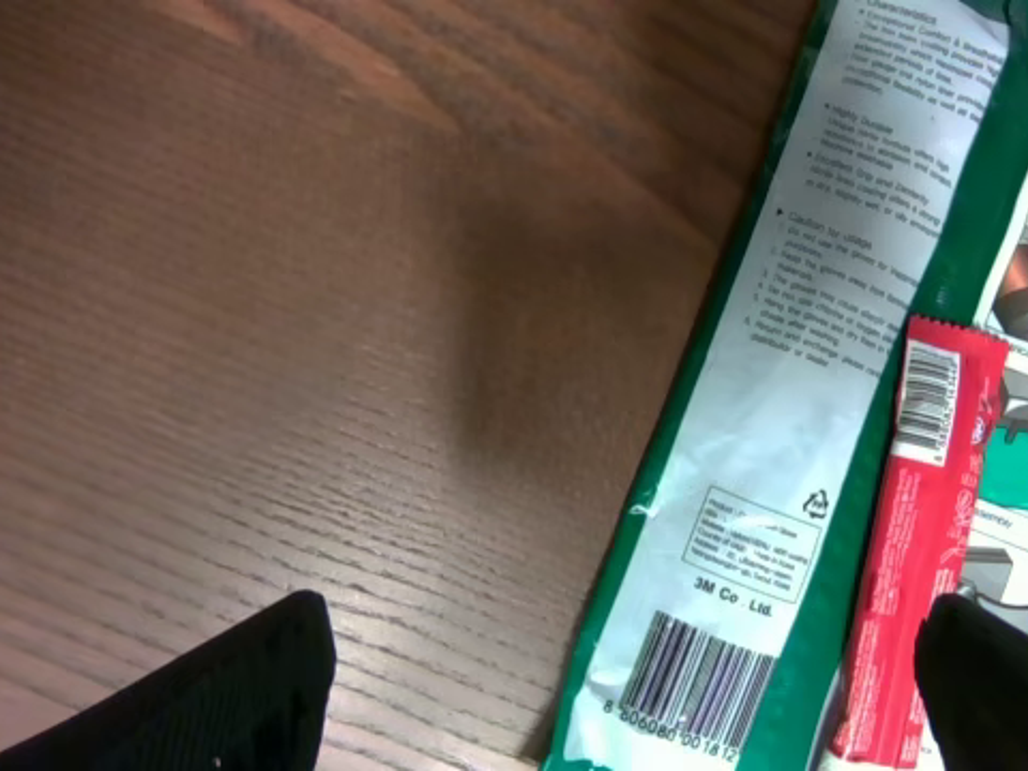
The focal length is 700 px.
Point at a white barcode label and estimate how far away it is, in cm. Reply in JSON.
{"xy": [930, 363], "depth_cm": 19.5}
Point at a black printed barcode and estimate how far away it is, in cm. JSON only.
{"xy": [697, 682], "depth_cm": 19.1}
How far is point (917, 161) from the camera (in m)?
0.195
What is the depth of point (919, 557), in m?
0.190
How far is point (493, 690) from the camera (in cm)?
19.7
